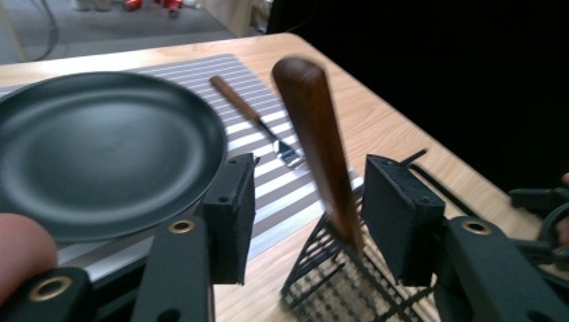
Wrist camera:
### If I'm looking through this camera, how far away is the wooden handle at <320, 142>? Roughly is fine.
About 4 inches.

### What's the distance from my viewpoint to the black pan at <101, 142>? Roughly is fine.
About 11 inches.

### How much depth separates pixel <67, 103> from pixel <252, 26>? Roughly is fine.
About 68 inches.

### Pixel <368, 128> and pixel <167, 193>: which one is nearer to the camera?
Pixel <167, 193>.

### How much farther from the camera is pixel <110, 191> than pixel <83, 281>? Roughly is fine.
About 8 inches.

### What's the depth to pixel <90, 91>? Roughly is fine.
About 12 inches.

